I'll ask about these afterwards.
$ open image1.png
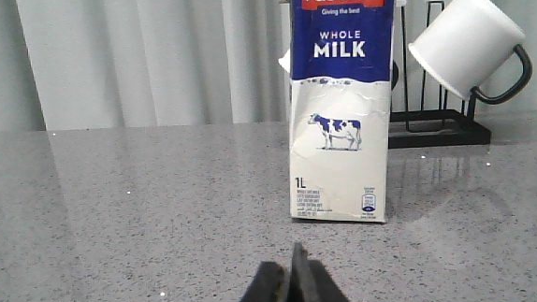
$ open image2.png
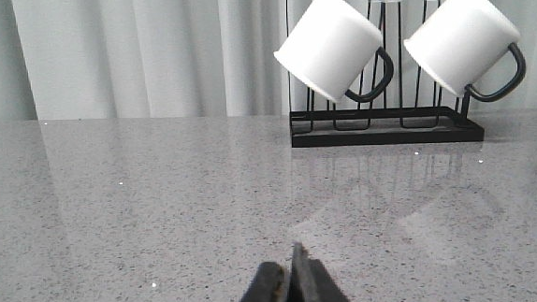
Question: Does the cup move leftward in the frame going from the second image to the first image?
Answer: no

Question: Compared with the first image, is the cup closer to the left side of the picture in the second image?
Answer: yes

